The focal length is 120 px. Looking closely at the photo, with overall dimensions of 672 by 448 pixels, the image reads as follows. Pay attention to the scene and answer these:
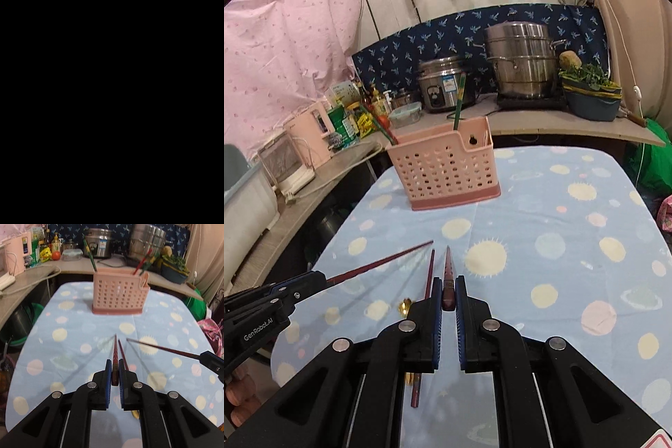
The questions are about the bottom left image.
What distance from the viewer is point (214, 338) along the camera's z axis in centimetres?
80.0

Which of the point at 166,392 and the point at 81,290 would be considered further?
the point at 81,290

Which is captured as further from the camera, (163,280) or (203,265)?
(203,265)

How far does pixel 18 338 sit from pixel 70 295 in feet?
1.24

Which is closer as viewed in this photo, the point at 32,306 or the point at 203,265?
the point at 32,306

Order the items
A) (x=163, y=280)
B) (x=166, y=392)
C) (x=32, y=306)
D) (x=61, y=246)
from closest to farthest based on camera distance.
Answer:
(x=166, y=392) < (x=32, y=306) < (x=163, y=280) < (x=61, y=246)

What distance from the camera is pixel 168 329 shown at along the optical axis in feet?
1.26

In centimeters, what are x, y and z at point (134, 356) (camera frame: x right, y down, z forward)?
(5.9, 5.4, 29.9)

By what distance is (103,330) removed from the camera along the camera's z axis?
13.59 inches

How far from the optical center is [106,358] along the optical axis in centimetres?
28.6

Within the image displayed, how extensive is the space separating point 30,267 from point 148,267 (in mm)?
859

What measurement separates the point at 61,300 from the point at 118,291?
239mm

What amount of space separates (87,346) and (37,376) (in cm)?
15.4

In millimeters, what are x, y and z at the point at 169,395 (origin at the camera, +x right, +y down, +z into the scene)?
(37, 38, 60)

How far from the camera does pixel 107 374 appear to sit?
0.09m

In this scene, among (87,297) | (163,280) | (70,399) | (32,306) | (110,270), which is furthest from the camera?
(163,280)

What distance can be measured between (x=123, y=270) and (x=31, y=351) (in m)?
0.38

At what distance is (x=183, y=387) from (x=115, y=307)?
12.95 inches

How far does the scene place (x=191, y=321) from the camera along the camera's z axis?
0.46 m

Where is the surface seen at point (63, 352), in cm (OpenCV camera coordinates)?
(-12.3, 4.2, 27.8)

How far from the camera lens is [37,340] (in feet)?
0.93

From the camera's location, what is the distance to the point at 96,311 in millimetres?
385

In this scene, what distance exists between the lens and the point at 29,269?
475mm
